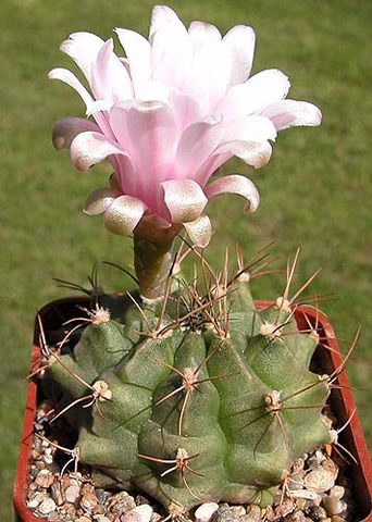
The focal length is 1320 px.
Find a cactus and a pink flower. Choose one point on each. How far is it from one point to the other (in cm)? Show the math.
Cactus: at (193, 394), depth ≈ 28.8 cm
Pink flower: at (173, 119), depth ≈ 26.8 cm
Gap across the image ≈ 5.8 cm
Depth gap = 28.8 - 26.8 = 2.0 cm
Distance = sqrt(gap across the image^2 + depth gap^2) = sqrt(5.8^2 + 2.0^2) = 6.1 cm
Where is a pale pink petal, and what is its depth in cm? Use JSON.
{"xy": [171, 53], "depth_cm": 27.8}
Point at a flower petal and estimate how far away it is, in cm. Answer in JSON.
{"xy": [146, 143], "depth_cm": 27.1}
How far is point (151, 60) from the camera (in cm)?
28.1
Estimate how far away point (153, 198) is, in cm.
28.3
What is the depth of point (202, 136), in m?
0.27
